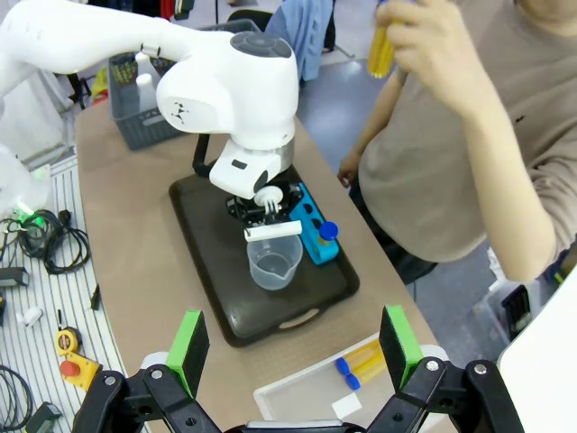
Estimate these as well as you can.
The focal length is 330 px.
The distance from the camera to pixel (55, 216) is 31 inches.
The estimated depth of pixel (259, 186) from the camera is 16 inches.
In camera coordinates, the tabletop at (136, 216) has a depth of 27 inches.
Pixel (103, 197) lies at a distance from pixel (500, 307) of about 70 inches.
